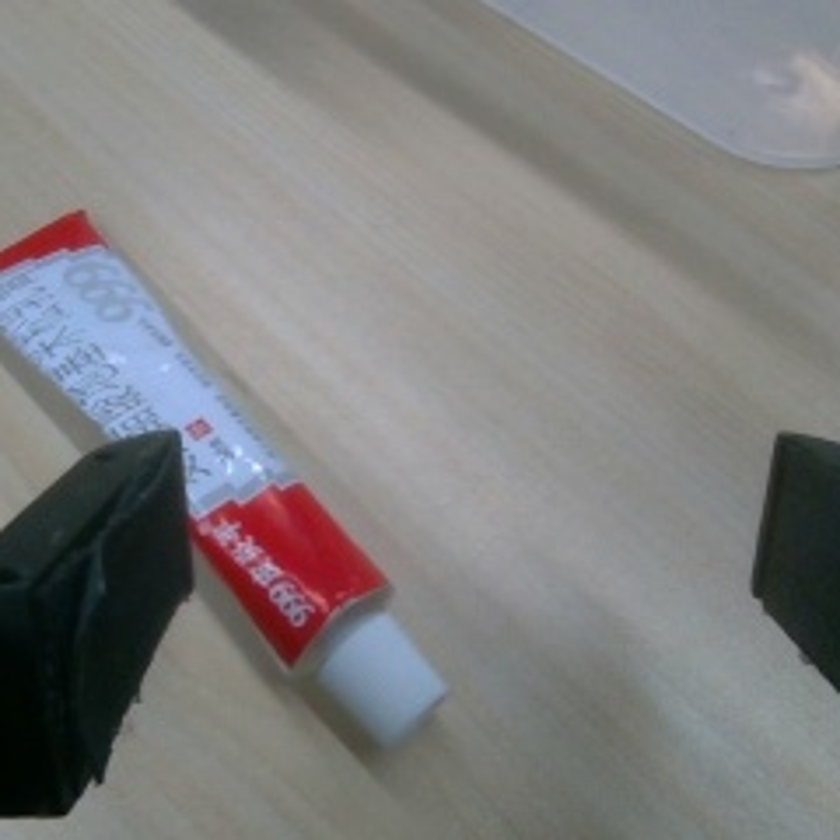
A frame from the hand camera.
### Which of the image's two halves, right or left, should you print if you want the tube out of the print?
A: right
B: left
A

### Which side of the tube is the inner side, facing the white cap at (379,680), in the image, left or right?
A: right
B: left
A

